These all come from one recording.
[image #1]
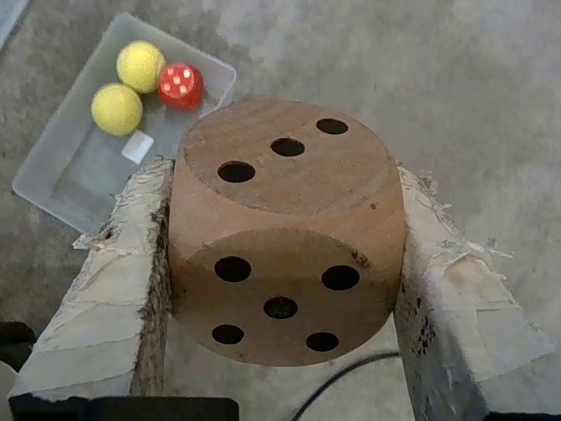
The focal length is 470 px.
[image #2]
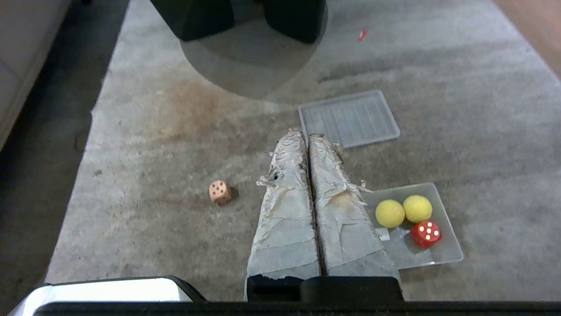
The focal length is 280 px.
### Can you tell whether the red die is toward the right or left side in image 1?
left

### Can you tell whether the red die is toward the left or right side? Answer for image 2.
right

